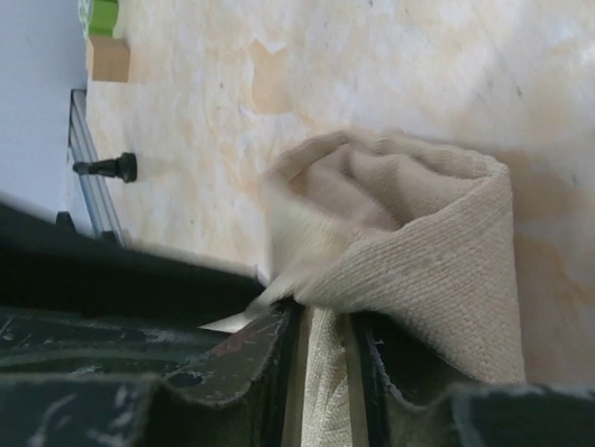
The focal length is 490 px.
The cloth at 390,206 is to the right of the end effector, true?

Yep

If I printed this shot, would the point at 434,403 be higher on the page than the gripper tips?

Nope

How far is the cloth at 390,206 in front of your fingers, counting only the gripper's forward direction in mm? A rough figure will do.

7 millimetres

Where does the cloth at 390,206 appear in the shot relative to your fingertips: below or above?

Above

